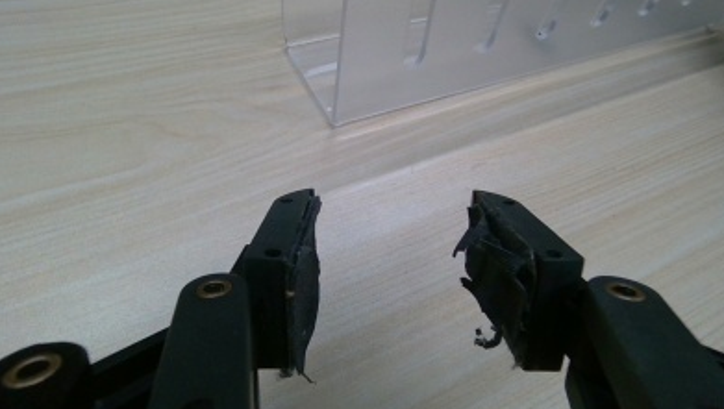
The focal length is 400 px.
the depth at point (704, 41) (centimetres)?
approx. 28.1 cm
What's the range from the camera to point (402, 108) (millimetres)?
approx. 210 mm
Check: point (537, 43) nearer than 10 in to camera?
yes
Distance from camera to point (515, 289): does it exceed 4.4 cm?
yes
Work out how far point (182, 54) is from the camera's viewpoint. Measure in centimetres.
approx. 21.5 cm
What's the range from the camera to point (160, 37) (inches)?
approx. 8.7 in
